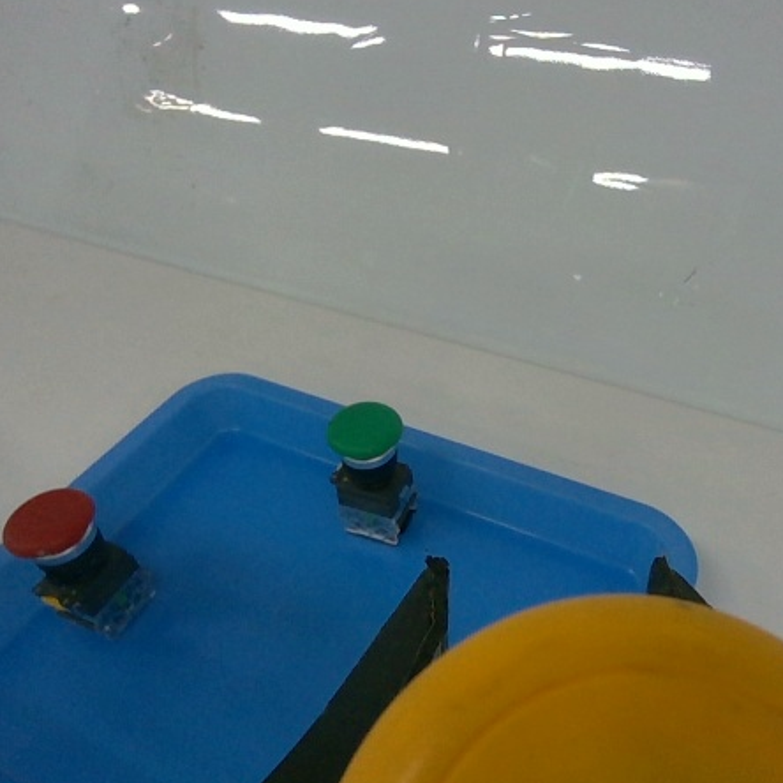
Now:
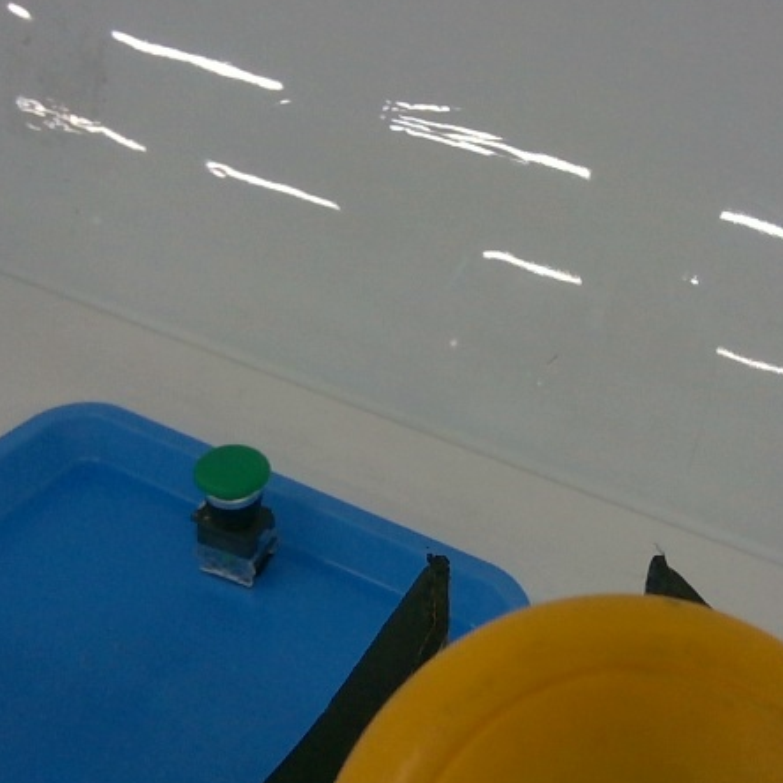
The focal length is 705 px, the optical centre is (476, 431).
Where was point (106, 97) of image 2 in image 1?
[205, 73]
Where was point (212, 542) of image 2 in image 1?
[353, 503]
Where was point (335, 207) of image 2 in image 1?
[441, 150]
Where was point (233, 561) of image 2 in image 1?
[376, 520]
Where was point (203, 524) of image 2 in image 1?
[343, 486]
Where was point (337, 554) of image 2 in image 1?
[477, 505]
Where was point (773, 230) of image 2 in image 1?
out of view
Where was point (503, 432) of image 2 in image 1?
[635, 366]
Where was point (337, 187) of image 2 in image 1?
[441, 129]
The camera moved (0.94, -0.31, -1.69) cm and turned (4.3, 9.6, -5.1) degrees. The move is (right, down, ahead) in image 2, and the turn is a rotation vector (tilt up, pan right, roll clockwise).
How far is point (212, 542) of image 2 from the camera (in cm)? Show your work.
In image 1: (353, 503)
Lens distortion: small
Corrected for the turn = (353, 503) rotated by (-4.3, -9.6, 5.1) degrees = (216, 544)
Disparity in x = 216 - 212 = 4 px, too small to triangulate
Depth by eye ~ 37.4 cm
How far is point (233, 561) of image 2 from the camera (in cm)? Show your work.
In image 1: (376, 520)
Lens distortion: small
Corrected for the turn = (376, 520) rotated by (-4.3, -9.6, 5.1) degrees = (239, 564)
Disparity in x = 239 - 233 = 6 px, too small to triangulate
Depth by eye ~ 37.9 cm
